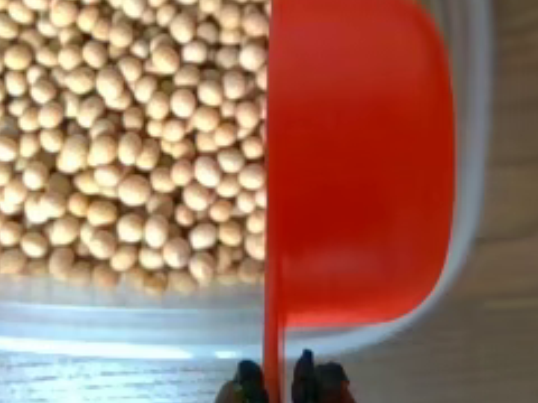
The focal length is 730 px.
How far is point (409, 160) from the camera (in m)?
0.095
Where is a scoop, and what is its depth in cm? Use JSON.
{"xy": [362, 95], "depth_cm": 9.5}
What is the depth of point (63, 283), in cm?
18.2
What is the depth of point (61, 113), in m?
0.180
